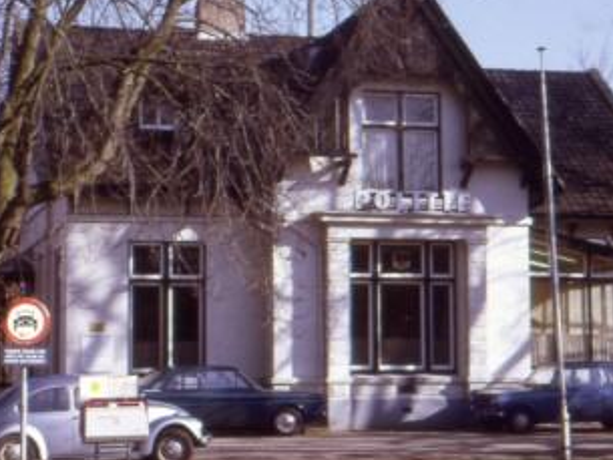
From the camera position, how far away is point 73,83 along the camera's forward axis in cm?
2156

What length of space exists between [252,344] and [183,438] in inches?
492

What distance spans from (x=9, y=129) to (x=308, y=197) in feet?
51.6

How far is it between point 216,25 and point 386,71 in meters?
15.9

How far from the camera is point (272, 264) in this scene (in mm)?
35866

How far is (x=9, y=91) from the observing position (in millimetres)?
22372

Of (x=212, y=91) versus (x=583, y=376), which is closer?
(x=212, y=91)

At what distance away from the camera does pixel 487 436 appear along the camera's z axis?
34584mm

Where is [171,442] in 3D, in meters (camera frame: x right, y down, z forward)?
(-2.16, 3.42, 25.48)

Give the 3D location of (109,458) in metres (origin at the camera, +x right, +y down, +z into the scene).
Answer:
(-3.25, 3.78, 26.18)

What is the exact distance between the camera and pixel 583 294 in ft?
133

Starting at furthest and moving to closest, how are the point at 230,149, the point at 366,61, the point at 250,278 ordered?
the point at 250,278
the point at 366,61
the point at 230,149

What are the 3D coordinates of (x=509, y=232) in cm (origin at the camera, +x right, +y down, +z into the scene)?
(495, 5, 3865)

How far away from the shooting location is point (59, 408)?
25.5 m

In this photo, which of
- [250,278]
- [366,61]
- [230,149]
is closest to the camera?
[230,149]

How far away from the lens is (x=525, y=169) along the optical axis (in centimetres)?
3843

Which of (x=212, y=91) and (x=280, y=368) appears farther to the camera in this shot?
(x=280, y=368)

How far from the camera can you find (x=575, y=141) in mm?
43326

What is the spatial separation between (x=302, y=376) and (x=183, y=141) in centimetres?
1704

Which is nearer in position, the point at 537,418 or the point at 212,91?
the point at 212,91

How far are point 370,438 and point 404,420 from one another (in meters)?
3.54

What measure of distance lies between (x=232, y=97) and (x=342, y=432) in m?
16.7

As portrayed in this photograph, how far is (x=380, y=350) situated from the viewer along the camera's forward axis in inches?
1479
